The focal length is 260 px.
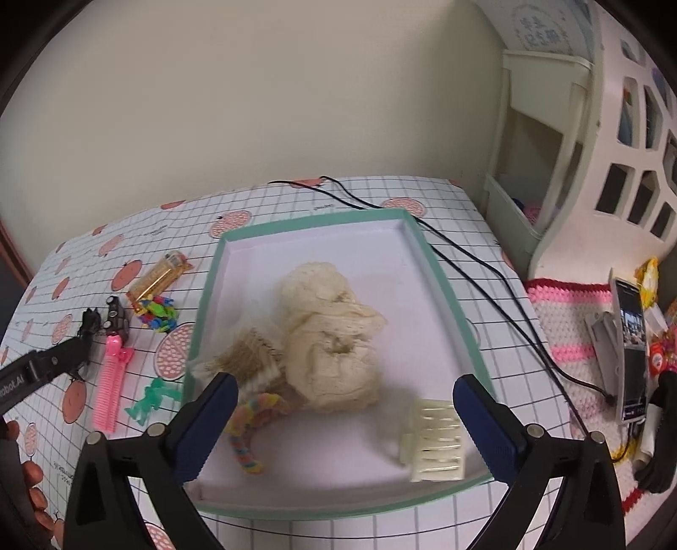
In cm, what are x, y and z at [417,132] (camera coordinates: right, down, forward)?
(13.7, -30.6, 39.6)

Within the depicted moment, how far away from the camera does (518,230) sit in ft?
1.13

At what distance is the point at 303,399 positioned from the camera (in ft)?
0.53

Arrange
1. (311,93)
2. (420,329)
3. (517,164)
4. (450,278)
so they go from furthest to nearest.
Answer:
(517,164), (311,93), (450,278), (420,329)

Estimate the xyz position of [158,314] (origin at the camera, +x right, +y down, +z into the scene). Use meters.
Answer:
(-0.186, 0.016, 0.216)

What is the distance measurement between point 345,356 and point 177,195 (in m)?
0.56

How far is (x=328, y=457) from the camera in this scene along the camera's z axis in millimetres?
161

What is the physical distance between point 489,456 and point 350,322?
12.1cm

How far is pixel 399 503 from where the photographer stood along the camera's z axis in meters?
0.12

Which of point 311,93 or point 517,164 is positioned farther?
point 517,164

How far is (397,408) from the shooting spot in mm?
182

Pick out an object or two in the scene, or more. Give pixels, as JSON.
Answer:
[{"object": "mint tray", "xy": [444, 275]}]

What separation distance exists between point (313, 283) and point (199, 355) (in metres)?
0.12

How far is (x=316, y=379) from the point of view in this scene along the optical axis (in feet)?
0.53

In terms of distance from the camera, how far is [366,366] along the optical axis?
0.586 feet

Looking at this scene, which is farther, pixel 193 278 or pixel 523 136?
pixel 523 136

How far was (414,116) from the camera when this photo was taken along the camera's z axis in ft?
1.22

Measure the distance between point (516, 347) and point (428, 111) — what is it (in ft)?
1.35
